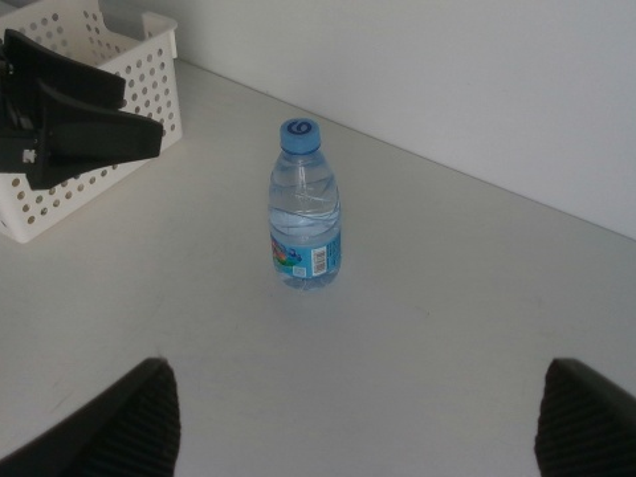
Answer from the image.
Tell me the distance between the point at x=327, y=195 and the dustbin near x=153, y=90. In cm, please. About 29.8cm apart.
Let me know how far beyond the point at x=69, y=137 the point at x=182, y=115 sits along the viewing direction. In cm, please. By about 48.4cm.
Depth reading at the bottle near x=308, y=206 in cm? Approximately 48.3cm.
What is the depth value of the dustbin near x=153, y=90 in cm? The dustbin near x=153, y=90 sits about 67.5cm away.
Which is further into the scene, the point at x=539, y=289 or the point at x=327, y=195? My answer is the point at x=539, y=289.
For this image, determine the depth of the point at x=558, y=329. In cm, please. It's about 53.4cm away.
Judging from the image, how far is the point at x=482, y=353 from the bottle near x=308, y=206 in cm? Somewhere around 19.9cm.
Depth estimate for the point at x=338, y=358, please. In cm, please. 51.7cm.
